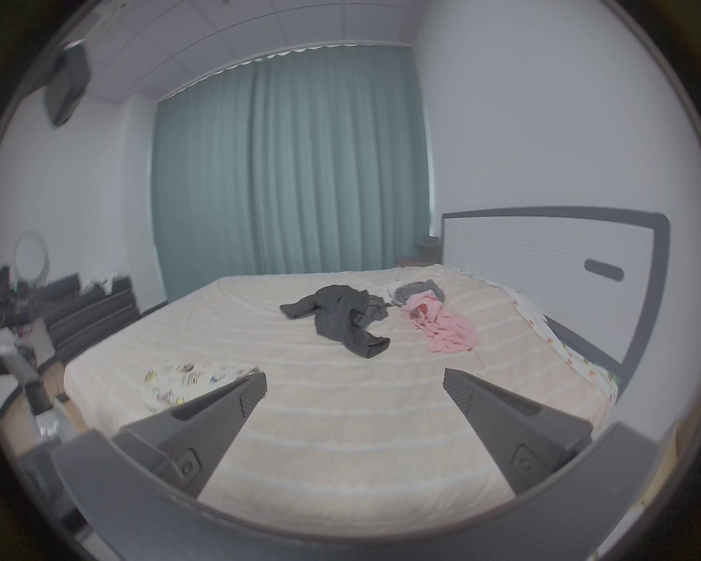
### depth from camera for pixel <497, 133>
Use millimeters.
about 659 mm

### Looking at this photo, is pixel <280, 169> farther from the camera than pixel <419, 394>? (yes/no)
yes

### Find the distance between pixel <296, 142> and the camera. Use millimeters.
about 1528 mm

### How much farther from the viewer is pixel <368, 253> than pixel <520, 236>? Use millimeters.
about 1205 mm

